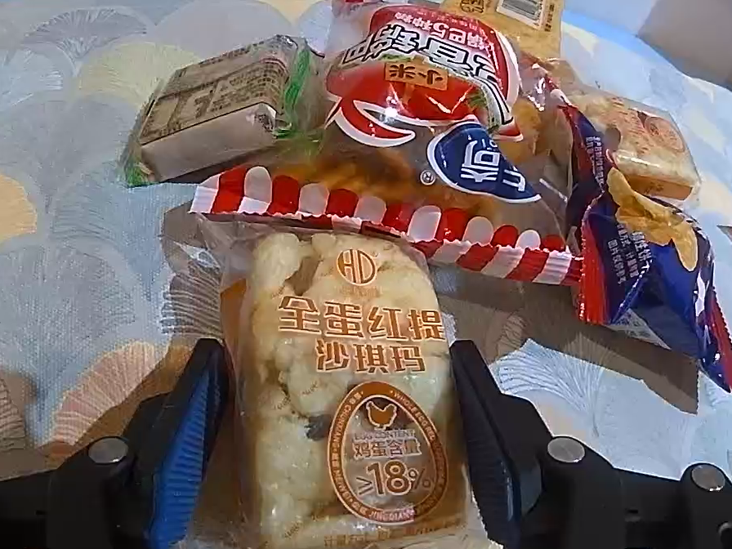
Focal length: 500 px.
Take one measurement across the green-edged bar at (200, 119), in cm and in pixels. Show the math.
Real size ≈ 6.8 cm
Edges: (127, 152), (323, 66)
Size in pixels = √((323 - 127)² + (152 - 66)²) = 214 px
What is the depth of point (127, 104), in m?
0.175
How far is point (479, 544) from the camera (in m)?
0.108
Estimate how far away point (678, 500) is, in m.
0.058
